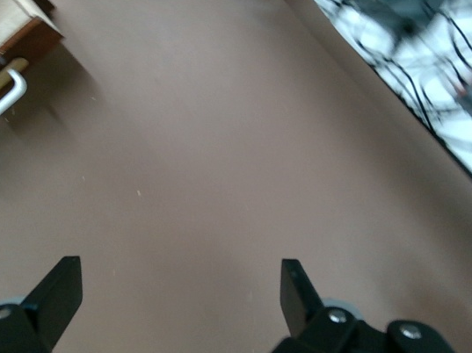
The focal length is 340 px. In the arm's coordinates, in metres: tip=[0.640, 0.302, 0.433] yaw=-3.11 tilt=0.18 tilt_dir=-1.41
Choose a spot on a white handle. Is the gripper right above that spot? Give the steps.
White handle: pixel (8, 100)
Where the gripper would land: (205, 194)
Gap right in the image ≈ -0.280 m
Gap up in the image ≈ 0.147 m
Image right, in the arm's axes = (cos(yaw), sin(yaw)) = (cos(-3.11), sin(-3.11)) = (-1.000, -0.032)
Image up, in the arm's axes = (-sin(yaw), cos(yaw)) = (0.032, -1.000)
Move = gap right · image right + gap up · image up = -0.280 · (-1.000, -0.032) + 0.147 · (0.032, -1.000) = (0.285, -0.138) m
New position = tip + move = (0.640, 0.302) + (0.285, -0.138) = (0.925, 0.164) m
Distance to move = √(0.285² + (-0.138)²) = 0.317 m
Lined up (within 0.02 m)? 0.317 ≥ 0.02, so no
